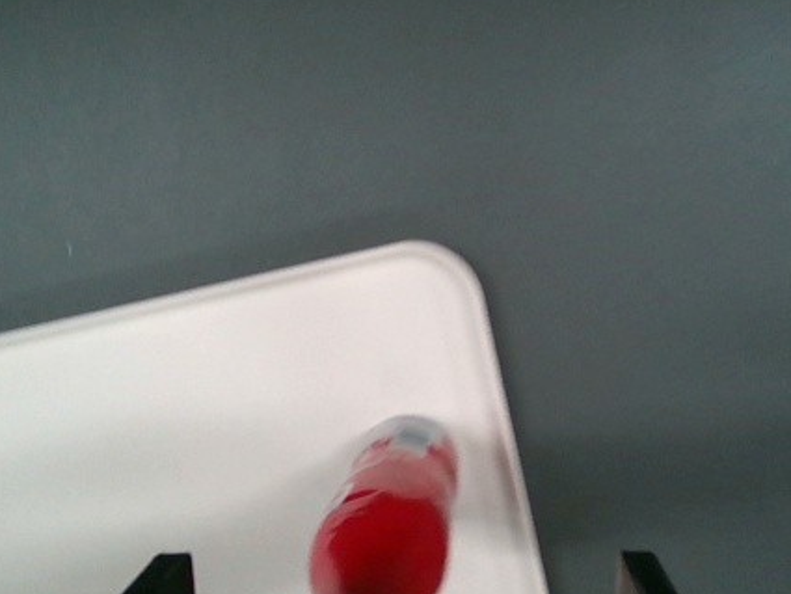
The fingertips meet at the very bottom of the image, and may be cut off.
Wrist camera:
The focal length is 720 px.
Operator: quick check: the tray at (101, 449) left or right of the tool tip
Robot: Left
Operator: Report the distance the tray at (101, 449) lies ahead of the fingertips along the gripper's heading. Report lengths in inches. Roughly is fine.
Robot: 6 inches
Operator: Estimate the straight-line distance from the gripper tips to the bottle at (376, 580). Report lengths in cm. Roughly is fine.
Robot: 4 centimetres
